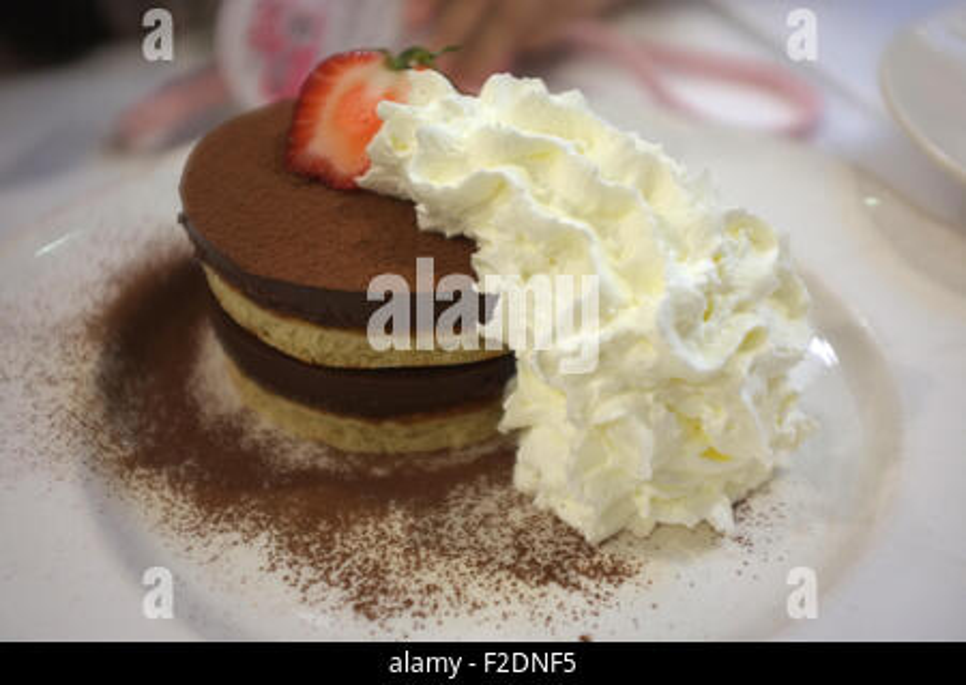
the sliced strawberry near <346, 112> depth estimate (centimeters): 33
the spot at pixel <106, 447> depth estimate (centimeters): 33
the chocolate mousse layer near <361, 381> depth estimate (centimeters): 33
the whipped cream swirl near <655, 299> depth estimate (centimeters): 29
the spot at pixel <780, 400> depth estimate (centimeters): 32
